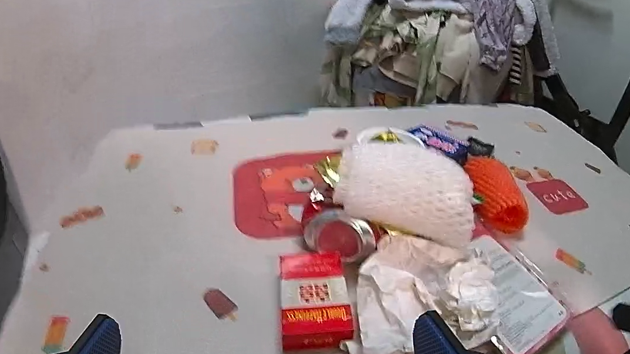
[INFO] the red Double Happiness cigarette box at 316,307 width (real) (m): 0.055
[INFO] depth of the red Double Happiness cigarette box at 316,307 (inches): 11.0
